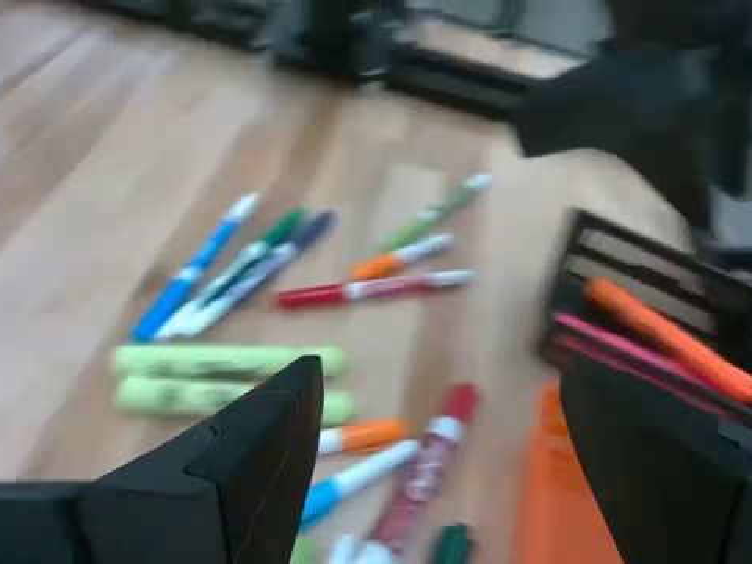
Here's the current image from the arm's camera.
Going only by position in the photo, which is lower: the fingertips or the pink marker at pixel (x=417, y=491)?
The pink marker at pixel (x=417, y=491)
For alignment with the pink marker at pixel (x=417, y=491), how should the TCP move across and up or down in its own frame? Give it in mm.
Right 1 mm, then down 129 mm
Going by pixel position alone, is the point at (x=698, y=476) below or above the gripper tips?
Below
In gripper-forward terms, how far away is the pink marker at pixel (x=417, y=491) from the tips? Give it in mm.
Approximately 104 mm
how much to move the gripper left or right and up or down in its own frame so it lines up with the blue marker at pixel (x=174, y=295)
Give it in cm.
Left 14.1 cm, then down 5.7 cm
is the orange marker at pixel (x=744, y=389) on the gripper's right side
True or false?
True
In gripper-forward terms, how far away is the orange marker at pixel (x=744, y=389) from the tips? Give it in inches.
Approximately 6.6 in
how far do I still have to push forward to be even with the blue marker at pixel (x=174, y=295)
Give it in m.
Approximately 0.185 m
